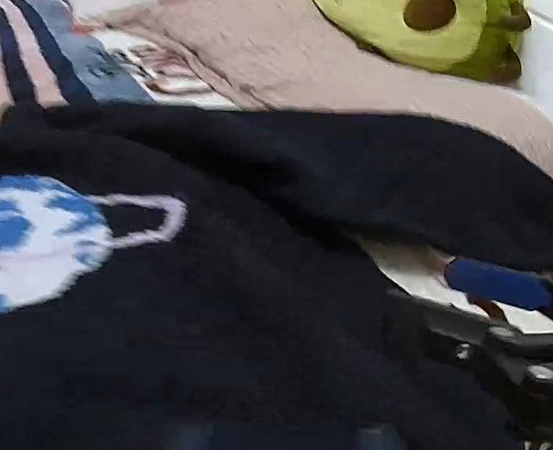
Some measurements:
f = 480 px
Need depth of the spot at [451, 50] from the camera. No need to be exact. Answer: Around 63 centimeters
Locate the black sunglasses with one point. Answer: No black sunglasses in view
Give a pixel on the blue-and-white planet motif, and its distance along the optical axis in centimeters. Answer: [1, 244], 26 centimeters
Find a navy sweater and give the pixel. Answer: [102, 380]
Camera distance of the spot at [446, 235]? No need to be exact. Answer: Around 35 centimeters
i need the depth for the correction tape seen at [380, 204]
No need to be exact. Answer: Can't see any correction tape
